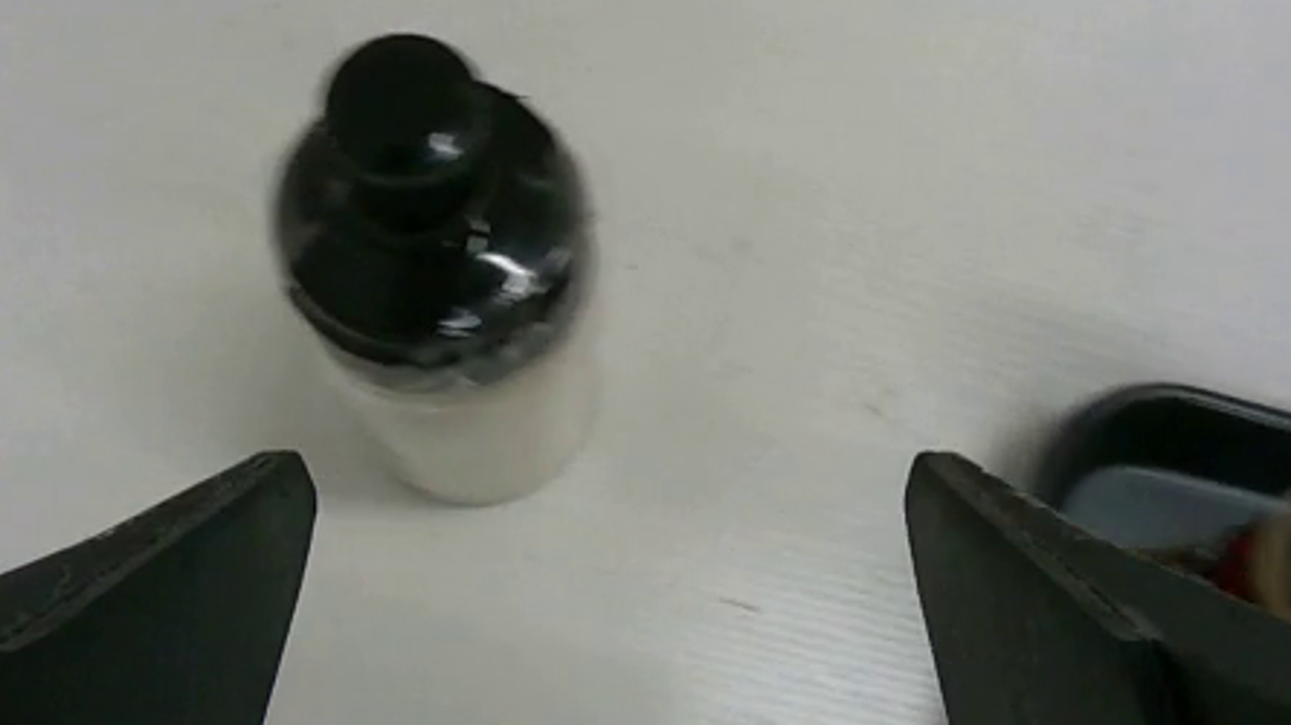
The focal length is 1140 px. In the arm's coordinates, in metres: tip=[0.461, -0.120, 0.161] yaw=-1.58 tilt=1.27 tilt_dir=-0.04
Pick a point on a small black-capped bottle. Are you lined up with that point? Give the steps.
Small black-capped bottle: at (433, 207)
Going straight down, the gripper lands at: (566, 638)
Gap right in the picture ≈ -0.026 m
Gap up in the picture ≈ 0.048 m
Picture right, in the arm's axes = (cos(yaw), sin(yaw)) = (cos(-1.58), sin(-1.58)) = (-0.009, -1.000)
Picture up, in the arm's axes = (-sin(yaw), cos(yaw)) = (1.000, -0.009)
Move = gap right × picture right + gap up × picture up = -0.026 × (-0.009, -1.000) + 0.048 × (1.000, -0.009) = (0.048, 0.026) m
New position = tip + move = (0.461, -0.120) + (0.048, 0.026) = (0.509, -0.094) m
Distance to move = √(0.048² + 0.026²) = 0.055 m
Lined up (within 0.02 m)? 0.055 ≥ 0.02, so no
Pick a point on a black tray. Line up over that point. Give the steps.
Black tray: at (1156, 468)
Going straight down, the gripper lands at: (566, 638)
Gap right in the picture ≈ 0.159 m
Gap up in the picture ≈ 0.046 m
Picture right, in the arm's axes = (cos(yaw), sin(yaw)) = (cos(-1.58), sin(-1.58)) = (-0.009, -1.000)
Picture up, in the arm's axes = (-sin(yaw), cos(yaw)) = (1.000, -0.009)
Move = gap right × picture right + gap up × picture up = 0.159 × (-0.009, -1.000) + 0.046 × (1.000, -0.009) = (0.045, -0.159) m
New position = tip + move = (0.461, -0.120) + (0.045, -0.159) = (0.506, -0.279) m
Distance to move = √(0.045² + (-0.159)²) = 0.165 m
Already lined up (within 0.02 m)? 0.165 ≥ 0.02, so no
